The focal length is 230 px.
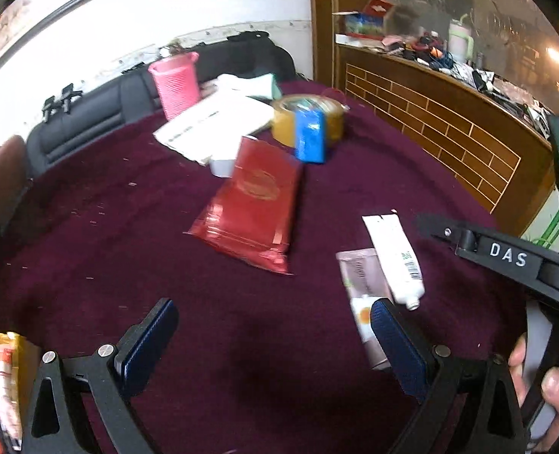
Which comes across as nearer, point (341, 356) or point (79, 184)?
point (341, 356)

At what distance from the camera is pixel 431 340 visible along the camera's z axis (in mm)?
138

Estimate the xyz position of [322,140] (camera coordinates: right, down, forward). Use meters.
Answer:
(0.054, -0.107, 0.271)

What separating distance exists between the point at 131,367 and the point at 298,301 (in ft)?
0.430

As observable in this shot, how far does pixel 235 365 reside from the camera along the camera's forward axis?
0.140 meters

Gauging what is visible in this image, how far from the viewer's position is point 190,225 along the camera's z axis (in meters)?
0.229

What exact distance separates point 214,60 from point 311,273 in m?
1.377

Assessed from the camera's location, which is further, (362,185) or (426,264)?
(362,185)

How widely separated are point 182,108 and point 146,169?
16.3cm

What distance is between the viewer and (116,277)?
188 millimetres

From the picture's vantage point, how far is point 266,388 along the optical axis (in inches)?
5.06

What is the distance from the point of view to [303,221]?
0.735 ft

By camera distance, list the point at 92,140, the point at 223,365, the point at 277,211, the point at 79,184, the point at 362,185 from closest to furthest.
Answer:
the point at 223,365 < the point at 277,211 < the point at 362,185 < the point at 79,184 < the point at 92,140

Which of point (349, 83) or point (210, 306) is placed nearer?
point (210, 306)

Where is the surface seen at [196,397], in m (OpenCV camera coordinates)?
(-0.057, 0.118, 0.123)

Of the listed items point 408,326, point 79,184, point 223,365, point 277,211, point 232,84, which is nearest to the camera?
point 408,326

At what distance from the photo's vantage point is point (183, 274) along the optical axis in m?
0.191

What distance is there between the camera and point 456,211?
0.722 feet

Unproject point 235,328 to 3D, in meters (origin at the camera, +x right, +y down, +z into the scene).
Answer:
(-0.032, 0.075, 0.159)

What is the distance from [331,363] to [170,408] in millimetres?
121

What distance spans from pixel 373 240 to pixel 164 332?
18.1cm

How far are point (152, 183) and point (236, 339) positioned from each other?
24.1 centimetres

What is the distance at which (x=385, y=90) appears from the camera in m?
0.808
